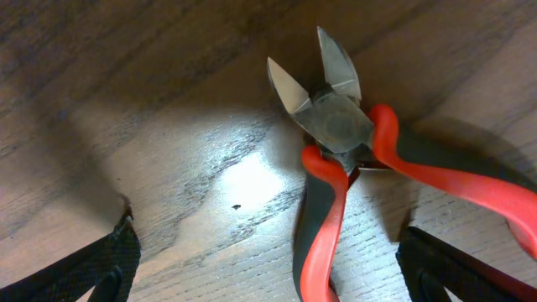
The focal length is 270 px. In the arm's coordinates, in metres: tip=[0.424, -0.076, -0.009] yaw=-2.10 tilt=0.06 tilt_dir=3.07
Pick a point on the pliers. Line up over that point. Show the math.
Pliers: pixel (346, 130)
Going straight down, the gripper lands at: (265, 244)
Error right in the picture ≈ 0.019 m
Error up in the picture ≈ 0.048 m
Picture right, in the arm's axes = (cos(yaw), sin(yaw)) = (cos(-2.10), sin(-2.10)) = (-0.505, -0.863)
Picture up, in the arm's axes = (-sin(yaw), cos(yaw)) = (0.863, -0.505)
Move = error right × picture right + error up × picture up = 0.019 × (-0.505, -0.863) + 0.048 × (0.863, -0.505) = (0.032, -0.041) m
Goal = tip + move = (0.424, -0.076) + (0.032, -0.041) = (0.456, -0.117) m
Length of the move = √(0.032² + (-0.041)²) = 0.052 m
Already lined up (within 0.02 m)? 0.052 ≥ 0.02, so no
